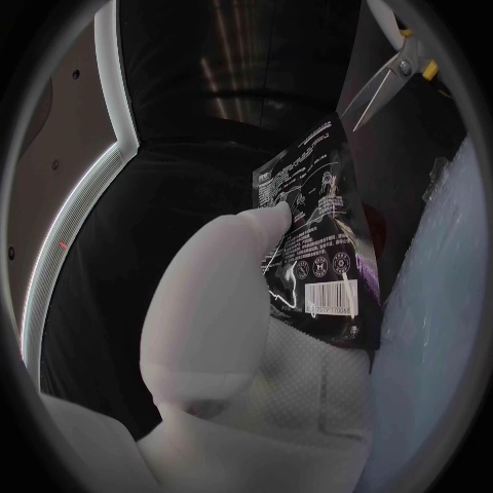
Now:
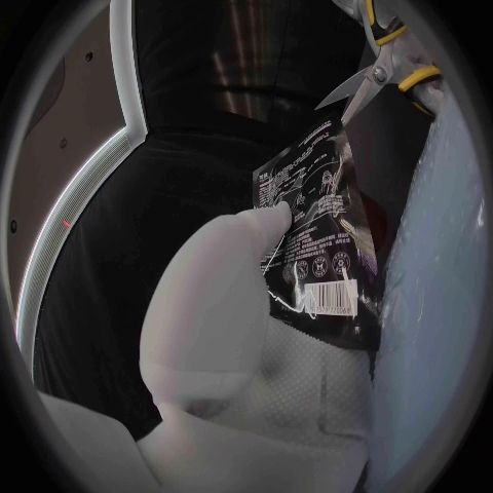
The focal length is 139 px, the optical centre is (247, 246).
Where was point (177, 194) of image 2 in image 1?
[172, 206]
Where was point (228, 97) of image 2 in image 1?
[218, 103]
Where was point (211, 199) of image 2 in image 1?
[206, 209]
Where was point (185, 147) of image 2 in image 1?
[178, 157]
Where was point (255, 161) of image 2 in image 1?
[250, 166]
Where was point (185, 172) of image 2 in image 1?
[179, 182]
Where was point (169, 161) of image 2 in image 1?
[163, 173]
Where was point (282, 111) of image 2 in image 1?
[274, 113]
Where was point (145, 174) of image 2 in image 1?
[139, 188]
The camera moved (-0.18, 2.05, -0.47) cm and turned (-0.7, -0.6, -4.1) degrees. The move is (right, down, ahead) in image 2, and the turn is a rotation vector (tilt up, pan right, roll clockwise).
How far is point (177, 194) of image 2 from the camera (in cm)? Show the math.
In image 1: (172, 206)
Lens distortion: too large to triangulate
Depth by eye: about 75.6 cm
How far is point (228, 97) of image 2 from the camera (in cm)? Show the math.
In image 1: (218, 103)
Lens distortion: too large to triangulate
Depth by eye: about 72.3 cm
